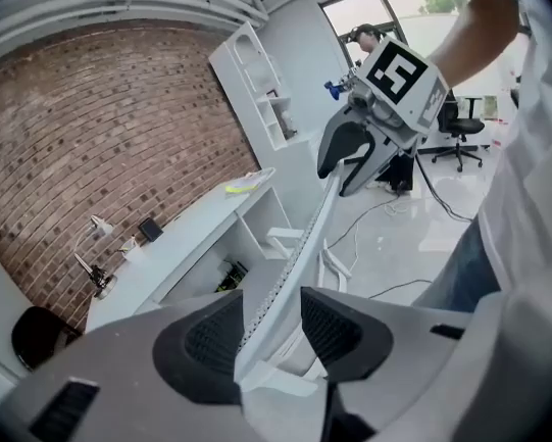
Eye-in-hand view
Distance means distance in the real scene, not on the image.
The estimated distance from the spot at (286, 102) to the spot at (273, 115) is 66.8cm.
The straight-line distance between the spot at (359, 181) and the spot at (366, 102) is 9.7cm.
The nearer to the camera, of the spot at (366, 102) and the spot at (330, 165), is the spot at (366, 102).
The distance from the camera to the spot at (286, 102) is 181.3cm.
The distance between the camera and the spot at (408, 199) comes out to 121.6cm.
